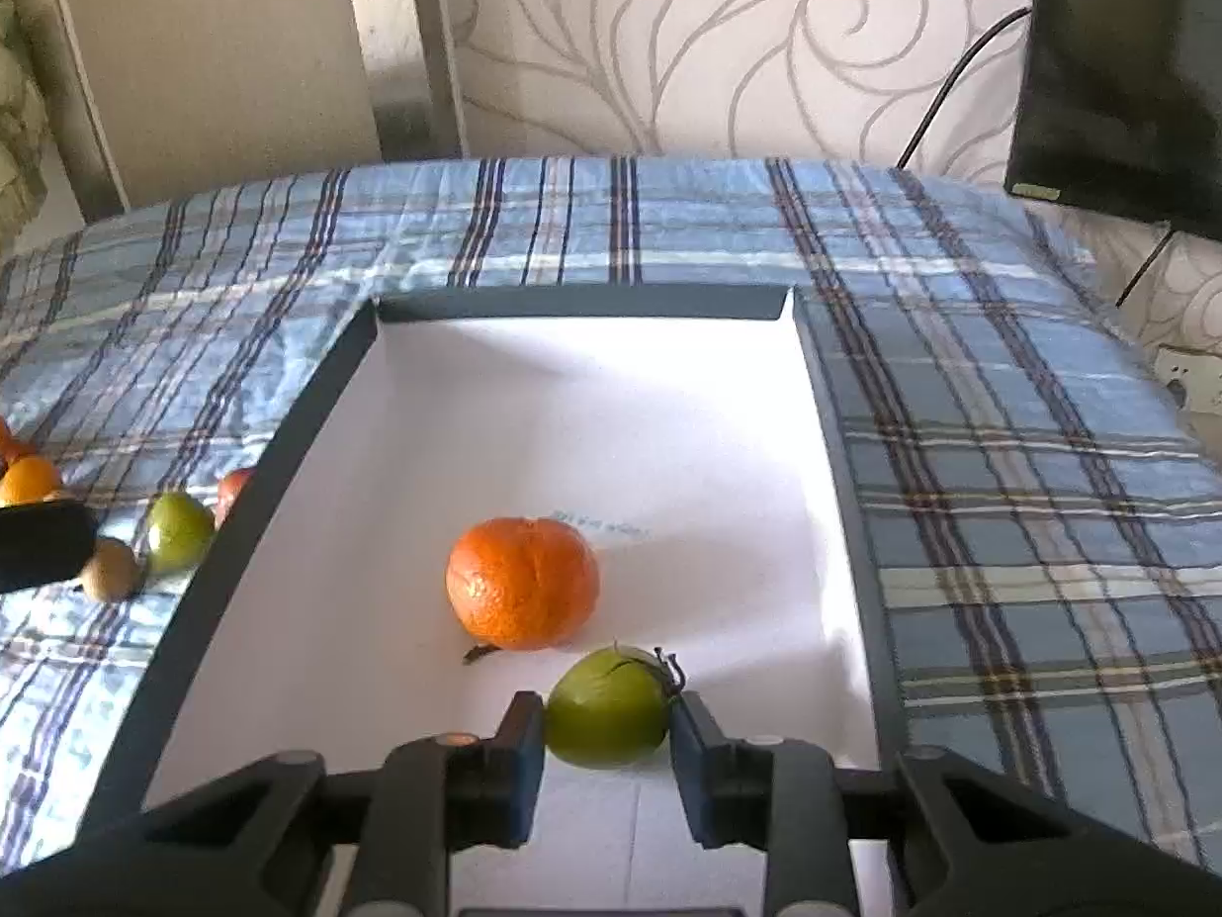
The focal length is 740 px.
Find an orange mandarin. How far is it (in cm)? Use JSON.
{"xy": [522, 583], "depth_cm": 18.2}
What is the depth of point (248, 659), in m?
0.183
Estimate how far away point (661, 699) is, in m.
0.142
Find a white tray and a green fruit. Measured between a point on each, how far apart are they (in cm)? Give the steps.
White tray: at (273, 476), depth: about 21.3 cm
Green fruit: at (608, 708), depth: about 13.9 cm
Gap in the image plane: about 11.5 cm
Depth gap = 21.3 - 13.9 = 7.4 cm
Straight-line distance = sqrt(gap in the image plane^2 + depth gap^2) = sqrt(11.5^2 + 7.4^2) = 13.7 cm
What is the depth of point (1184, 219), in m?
0.452
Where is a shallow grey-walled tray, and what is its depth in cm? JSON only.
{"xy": [836, 476], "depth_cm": 20.4}
